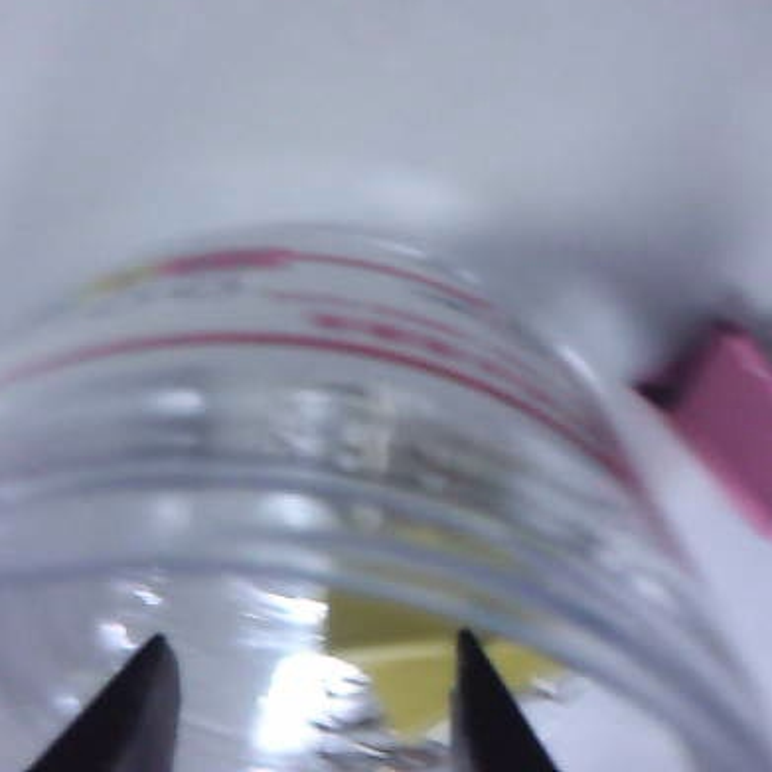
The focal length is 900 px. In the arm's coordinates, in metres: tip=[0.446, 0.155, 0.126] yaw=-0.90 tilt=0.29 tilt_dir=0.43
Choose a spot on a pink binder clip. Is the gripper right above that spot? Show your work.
Pink binder clip: pixel (731, 391)
Going straight down, the gripper lands at: (329, 516)
Gap right in the picture ~ 0.053 m
Gap up in the picture ~ 0.020 m
Picture right, in the arm's axes = (cos(yaw), sin(yaw)) = (cos(-0.90), sin(-0.90)) = (0.622, -0.783)
Picture up, in the arm's axes = (-sin(yaw), cos(yaw)) = (0.783, 0.622)
Move = gap right * picture right + gap up * picture up = 0.053 * (0.622, -0.783) + 0.020 * (0.783, 0.622) = (0.049, -0.029) m
New position = tip + move = (0.446, 0.155) + (0.049, -0.029) = (0.495, 0.126) m
Length of the move = sqrt(0.049**2 + (-0.029)**2) = 0.057 m
Lined up (within 0.02 m)? 0.057 >= 0.02, so no
